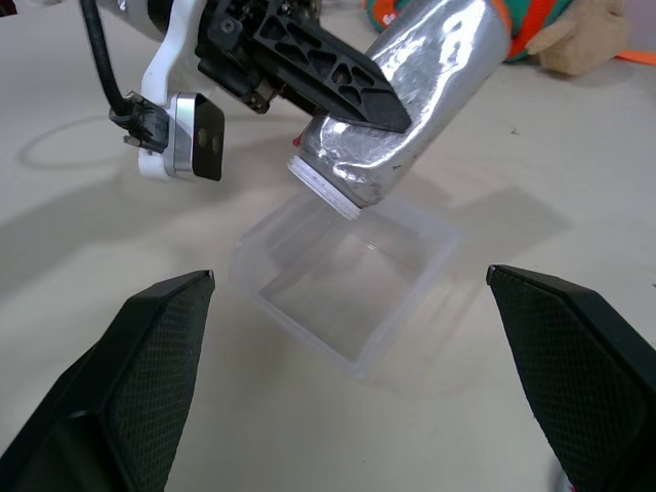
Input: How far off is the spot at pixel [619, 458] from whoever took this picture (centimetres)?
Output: 6.0 cm
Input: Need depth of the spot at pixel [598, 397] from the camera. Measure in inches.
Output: 2.5 in
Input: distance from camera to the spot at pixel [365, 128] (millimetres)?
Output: 182 mm
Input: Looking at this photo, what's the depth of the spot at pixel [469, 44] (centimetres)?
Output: 17.5 cm
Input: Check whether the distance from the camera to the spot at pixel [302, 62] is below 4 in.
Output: no
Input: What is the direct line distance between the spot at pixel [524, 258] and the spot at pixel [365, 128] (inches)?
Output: 6.9 in
